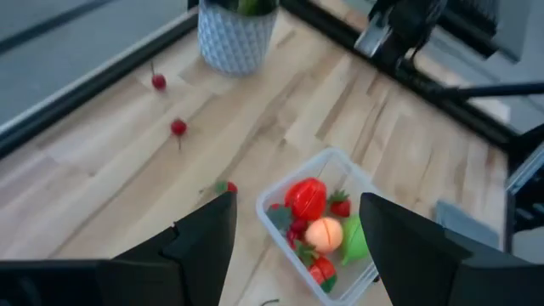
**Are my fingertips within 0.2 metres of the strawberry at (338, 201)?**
No.

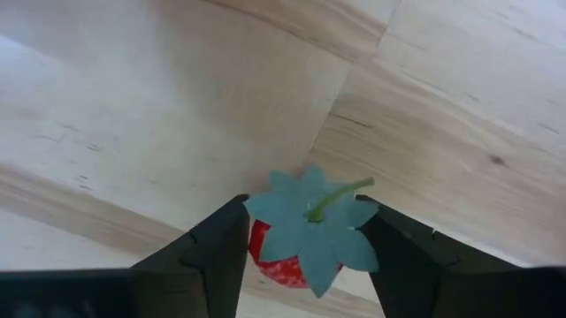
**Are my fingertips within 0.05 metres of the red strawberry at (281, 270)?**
Yes.

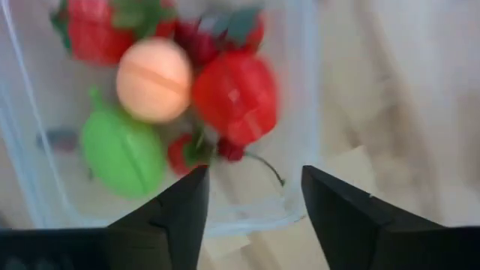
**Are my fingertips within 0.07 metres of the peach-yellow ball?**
No.

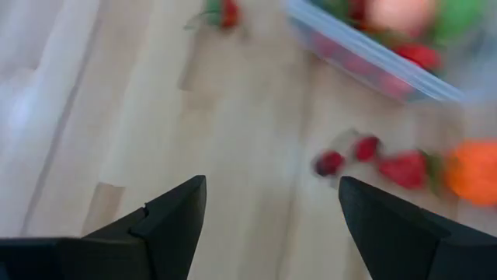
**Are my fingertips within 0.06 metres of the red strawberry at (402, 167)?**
No.

